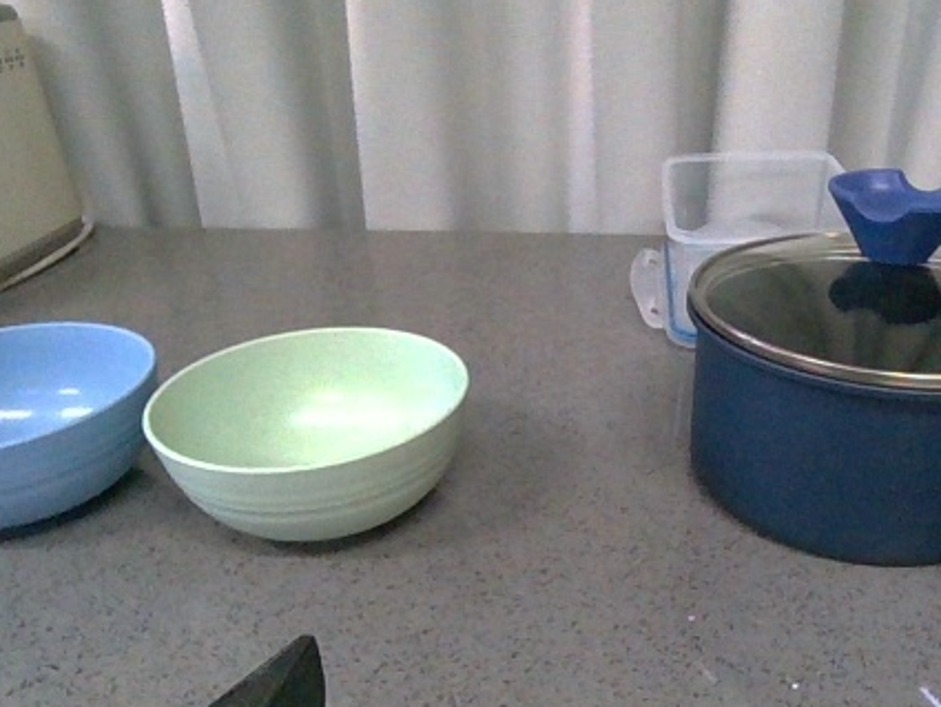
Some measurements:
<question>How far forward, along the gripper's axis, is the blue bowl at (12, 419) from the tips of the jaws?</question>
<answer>0.305 meters</answer>
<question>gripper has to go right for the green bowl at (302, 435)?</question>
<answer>no</answer>
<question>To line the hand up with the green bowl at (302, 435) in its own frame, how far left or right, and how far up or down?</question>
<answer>left by 0.150 meters, then down by 0.130 meters</answer>
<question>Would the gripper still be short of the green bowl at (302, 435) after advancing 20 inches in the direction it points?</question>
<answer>no</answer>
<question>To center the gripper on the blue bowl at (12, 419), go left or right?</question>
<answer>left</answer>
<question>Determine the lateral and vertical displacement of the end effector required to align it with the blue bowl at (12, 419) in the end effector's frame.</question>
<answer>left by 0.296 meters, then down by 0.127 meters</answer>
